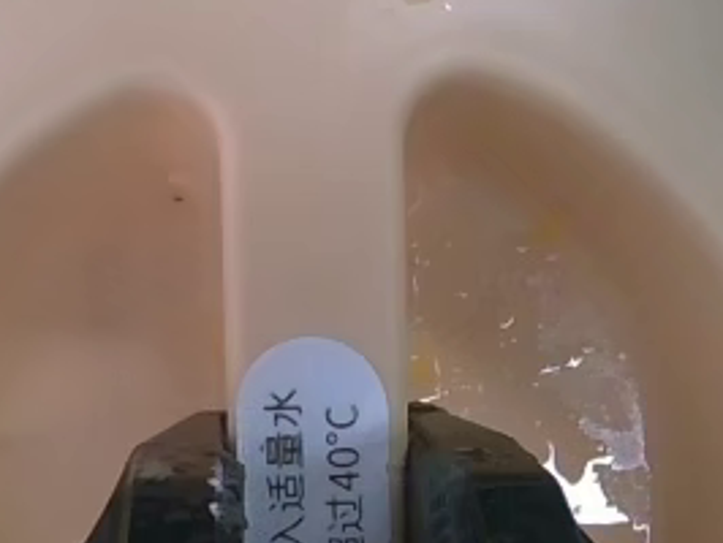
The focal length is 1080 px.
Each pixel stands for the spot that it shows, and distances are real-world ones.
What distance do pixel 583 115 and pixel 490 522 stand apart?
4.8 centimetres

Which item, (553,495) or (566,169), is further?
(566,169)

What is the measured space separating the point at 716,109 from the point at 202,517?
6.6cm

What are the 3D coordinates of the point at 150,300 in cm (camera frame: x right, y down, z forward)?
(-2.2, 0.3, 11.1)

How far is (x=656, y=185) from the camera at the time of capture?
111mm

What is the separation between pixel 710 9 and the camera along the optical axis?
0.114 m

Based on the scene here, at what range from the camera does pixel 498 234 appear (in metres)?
0.117

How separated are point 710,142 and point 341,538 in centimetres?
5.3

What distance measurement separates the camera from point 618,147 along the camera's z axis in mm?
110

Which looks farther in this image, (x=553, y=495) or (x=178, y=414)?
(x=178, y=414)

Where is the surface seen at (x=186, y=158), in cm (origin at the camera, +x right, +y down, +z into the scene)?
(-1.8, -1.1, 10.9)

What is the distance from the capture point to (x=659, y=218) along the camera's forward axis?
11.2 cm

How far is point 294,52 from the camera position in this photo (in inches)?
4.20

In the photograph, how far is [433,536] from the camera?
0.085 metres

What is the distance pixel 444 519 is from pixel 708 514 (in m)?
0.045

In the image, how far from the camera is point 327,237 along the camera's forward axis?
0.101 meters

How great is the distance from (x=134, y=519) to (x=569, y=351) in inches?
2.26

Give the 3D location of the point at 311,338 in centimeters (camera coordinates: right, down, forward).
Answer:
(-0.5, 0.6, 9.6)

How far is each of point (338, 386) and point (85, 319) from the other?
0.103ft

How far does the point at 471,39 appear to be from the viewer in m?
0.110

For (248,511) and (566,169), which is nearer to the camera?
(248,511)
